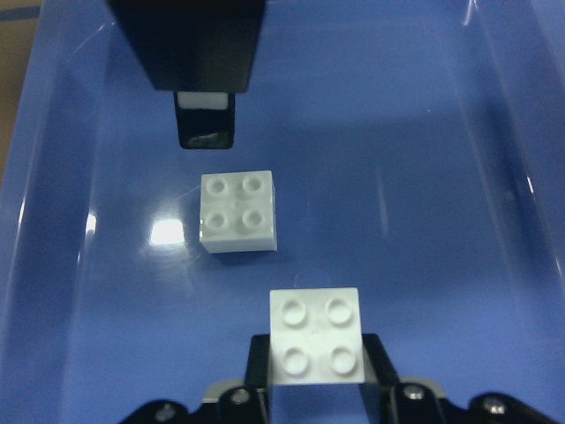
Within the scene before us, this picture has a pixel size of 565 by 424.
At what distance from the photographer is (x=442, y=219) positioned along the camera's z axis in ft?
0.63

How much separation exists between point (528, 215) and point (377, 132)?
8.1 cm

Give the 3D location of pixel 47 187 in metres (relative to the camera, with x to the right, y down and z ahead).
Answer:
(-0.109, -0.011, 0.189)

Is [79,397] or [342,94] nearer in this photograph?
[79,397]

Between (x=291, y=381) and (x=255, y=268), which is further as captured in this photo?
(x=255, y=268)

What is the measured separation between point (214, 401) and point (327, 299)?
2.02 inches

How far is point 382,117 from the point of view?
0.703ft

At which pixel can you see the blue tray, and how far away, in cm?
(425, 177), 20.1 cm

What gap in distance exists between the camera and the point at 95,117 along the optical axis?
0.22 m

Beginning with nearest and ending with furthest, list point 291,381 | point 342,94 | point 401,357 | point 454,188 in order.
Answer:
1. point 291,381
2. point 401,357
3. point 454,188
4. point 342,94

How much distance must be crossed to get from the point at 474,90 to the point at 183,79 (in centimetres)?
17.1

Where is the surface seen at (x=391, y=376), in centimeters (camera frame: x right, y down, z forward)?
(3.2, 5.0, 12.4)

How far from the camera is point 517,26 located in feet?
0.69

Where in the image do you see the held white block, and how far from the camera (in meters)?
(314, 331), 0.141 meters

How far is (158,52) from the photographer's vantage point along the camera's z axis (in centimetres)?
9.2

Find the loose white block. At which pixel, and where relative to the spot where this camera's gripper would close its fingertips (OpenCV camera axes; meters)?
(237, 209), offset (-0.032, -0.059, 0.016)

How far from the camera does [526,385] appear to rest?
0.17m

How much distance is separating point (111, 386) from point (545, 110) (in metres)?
0.23

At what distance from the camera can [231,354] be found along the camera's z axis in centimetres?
17.4

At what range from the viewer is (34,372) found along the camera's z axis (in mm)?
166
